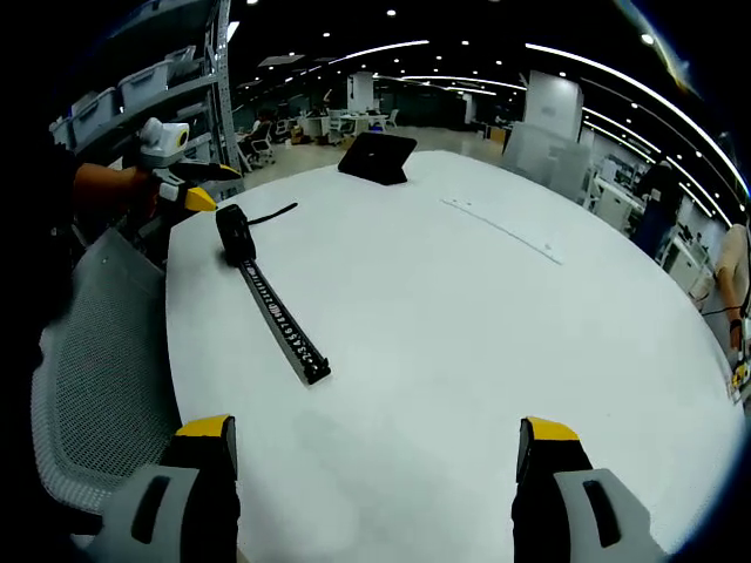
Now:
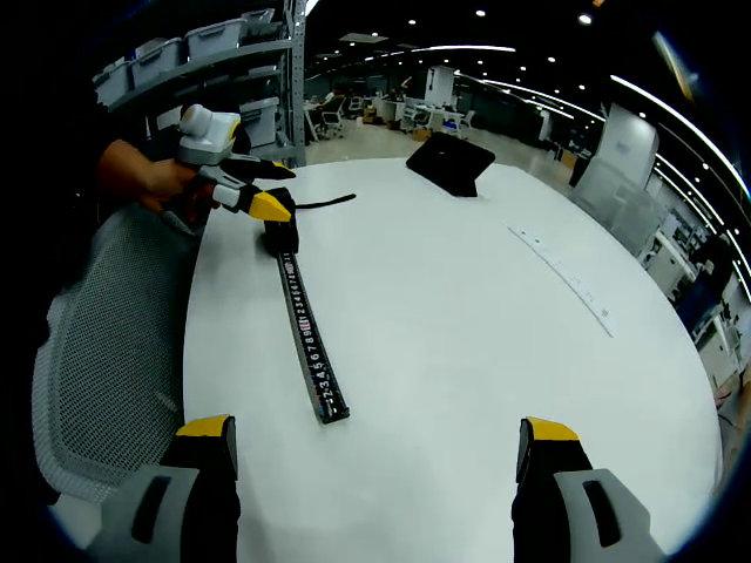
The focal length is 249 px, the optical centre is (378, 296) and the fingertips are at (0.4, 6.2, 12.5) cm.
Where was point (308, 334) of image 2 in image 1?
[285, 326]
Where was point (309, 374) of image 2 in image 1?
[295, 359]
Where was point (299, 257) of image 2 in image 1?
[259, 261]
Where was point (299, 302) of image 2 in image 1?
[269, 298]
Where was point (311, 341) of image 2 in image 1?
[290, 331]
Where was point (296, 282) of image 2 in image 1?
[260, 281]
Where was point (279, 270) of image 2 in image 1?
[243, 275]
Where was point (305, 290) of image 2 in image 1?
[270, 285]
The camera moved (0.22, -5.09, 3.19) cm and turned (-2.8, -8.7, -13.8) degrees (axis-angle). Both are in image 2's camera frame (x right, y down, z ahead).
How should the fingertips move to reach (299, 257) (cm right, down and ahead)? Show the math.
Same point in image 1: (259, 261)
Lens distortion: too large to triangulate
Depth ≈ 33.2 cm
Right of the camera ≈ -11.0 cm
Down from the camera ≈ -5.5 cm
Offset = (right, down, depth) - fingertips = (-11.0, -5.5, 33.2) - (0.4, 6.2, 12.5) = (-11.4, -11.7, 20.7) cm
Is that point where the fingertips would close? no
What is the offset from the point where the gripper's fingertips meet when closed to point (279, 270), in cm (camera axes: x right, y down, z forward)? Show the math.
Same point in image 1: (243, 275)
Lens distortion: too large to triangulate
Depth ≈ 31.3 cm
Right of the camera ≈ -13.2 cm
Down from the camera ≈ -3.6 cm
Offset = (right, down, depth) - fingertips = (-13.2, -3.6, 31.3) - (0.4, 6.2, 12.5) = (-13.6, -9.8, 18.8) cm
Is that point where the fingertips would close? no
